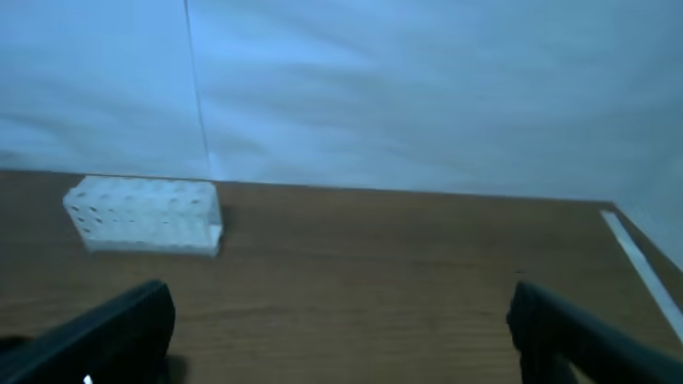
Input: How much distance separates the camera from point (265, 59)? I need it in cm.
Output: approx. 51.3 centimetres
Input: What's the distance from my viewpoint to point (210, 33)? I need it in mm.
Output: approx. 489 millimetres
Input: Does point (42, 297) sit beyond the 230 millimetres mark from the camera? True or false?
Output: true
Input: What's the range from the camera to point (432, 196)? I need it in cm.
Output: approx. 66.6 centimetres
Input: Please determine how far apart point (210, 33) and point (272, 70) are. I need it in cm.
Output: approx. 9.7 centimetres
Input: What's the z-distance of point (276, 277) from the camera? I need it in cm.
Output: approx. 48.2 centimetres
